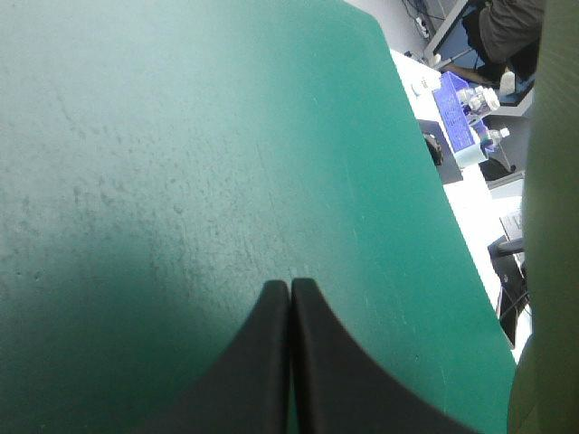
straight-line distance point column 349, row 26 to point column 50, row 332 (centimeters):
71.9
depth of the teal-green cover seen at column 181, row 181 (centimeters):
39.0
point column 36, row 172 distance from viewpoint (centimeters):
30.0
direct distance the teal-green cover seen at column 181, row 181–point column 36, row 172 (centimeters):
11.7
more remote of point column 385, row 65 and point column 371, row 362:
point column 385, row 65
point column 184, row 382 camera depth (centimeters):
32.6
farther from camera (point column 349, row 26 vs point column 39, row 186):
point column 349, row 26
